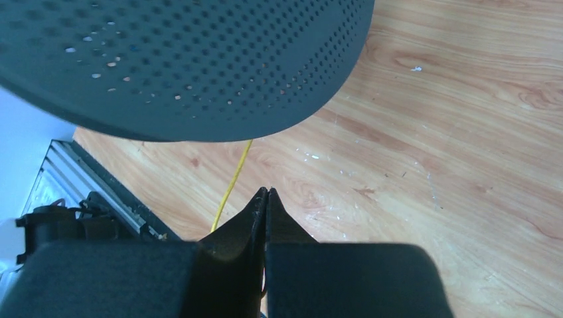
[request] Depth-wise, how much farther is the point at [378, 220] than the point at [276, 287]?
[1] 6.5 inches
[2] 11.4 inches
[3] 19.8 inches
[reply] [2] 11.4 inches
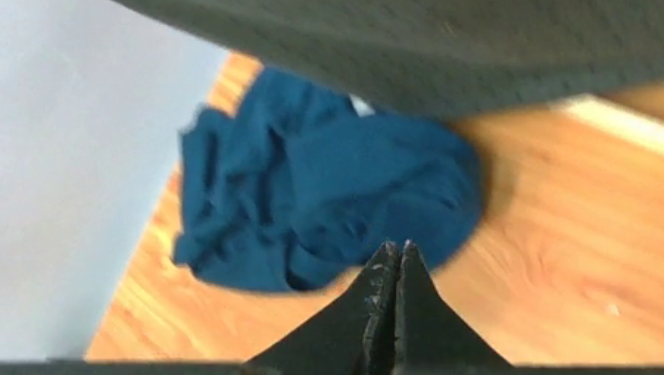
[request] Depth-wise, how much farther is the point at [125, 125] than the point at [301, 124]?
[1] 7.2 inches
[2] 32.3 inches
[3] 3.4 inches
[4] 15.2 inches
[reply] [1] 7.2 inches
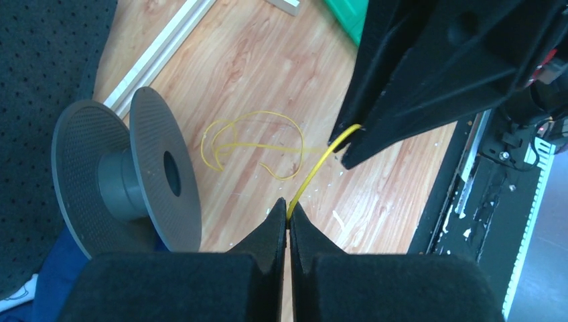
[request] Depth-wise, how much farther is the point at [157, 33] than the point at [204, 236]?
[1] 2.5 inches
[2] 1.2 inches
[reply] [1] 2.5 inches
